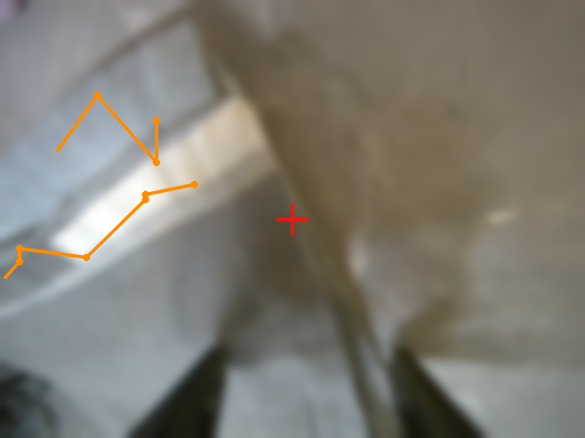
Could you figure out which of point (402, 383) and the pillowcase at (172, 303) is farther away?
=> Between point (402, 383) and the pillowcase at (172, 303), the one lying at greater depth is the pillowcase at (172, 303).
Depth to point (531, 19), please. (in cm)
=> The distance from the camera to point (531, 19) is 6cm.
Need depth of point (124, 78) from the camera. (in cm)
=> The depth at point (124, 78) is 7cm.
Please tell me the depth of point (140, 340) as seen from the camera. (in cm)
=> The depth at point (140, 340) is 11cm.
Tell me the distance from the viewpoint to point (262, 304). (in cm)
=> From the lens, point (262, 304) is about 10cm away.
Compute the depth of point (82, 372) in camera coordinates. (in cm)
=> The distance between the lens and point (82, 372) is 15cm.
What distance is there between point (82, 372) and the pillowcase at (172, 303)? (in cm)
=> Going straight from point (82, 372) to the pillowcase at (172, 303) covers 10cm.
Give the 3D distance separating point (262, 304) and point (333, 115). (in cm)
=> Point (333, 115) lies at a distance from point (262, 304) of about 7cm.
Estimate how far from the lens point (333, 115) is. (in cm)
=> Looking through the camera, point (333, 115) is about 8cm away.
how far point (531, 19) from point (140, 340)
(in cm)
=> Between point (531, 19) and point (140, 340), the distance is 17cm.
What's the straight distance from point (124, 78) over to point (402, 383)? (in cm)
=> The estimated distance from point (402, 383) to point (124, 78) is 12cm.
